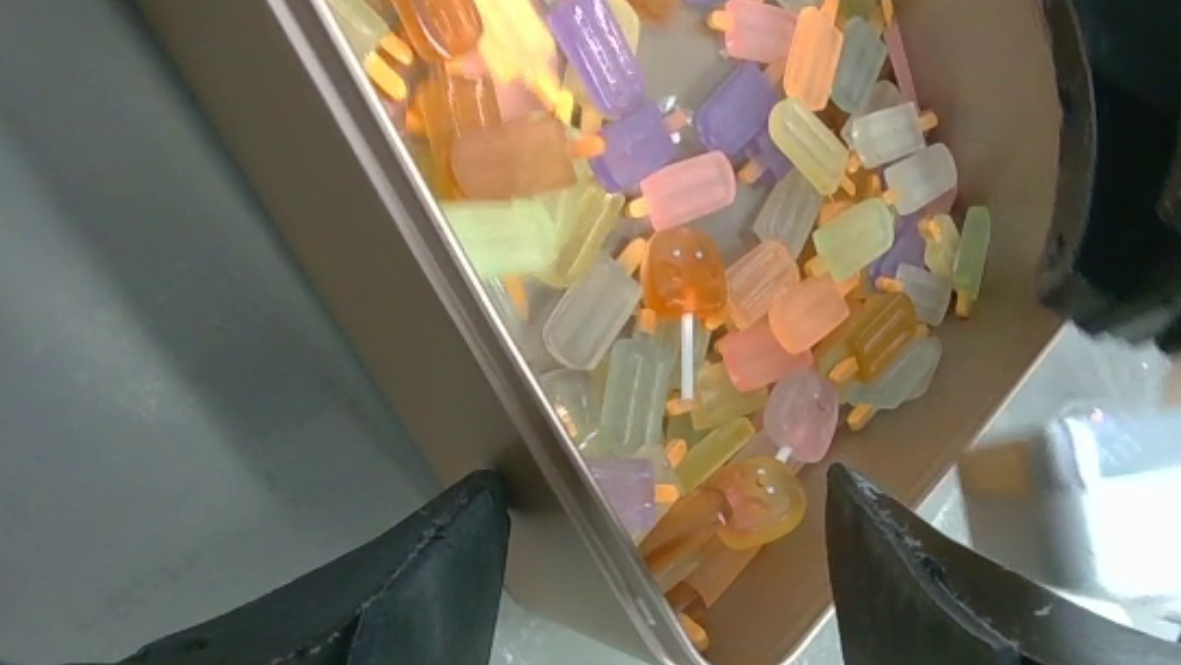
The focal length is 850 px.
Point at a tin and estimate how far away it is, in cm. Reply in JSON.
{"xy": [973, 294], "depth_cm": 25.0}
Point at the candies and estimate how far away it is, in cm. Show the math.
Location: (691, 272)
Endpoints: (684, 229), (684, 398)
Size in pixels = 398 - 229 = 169 px
Actual size ≈ 4.0 cm
Depth = focal length · actual size / size in pixels = 850 · 4.0 / 169 = 20.1 cm
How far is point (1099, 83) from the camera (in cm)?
16.5
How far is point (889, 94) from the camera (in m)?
0.243
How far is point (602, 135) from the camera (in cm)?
19.0
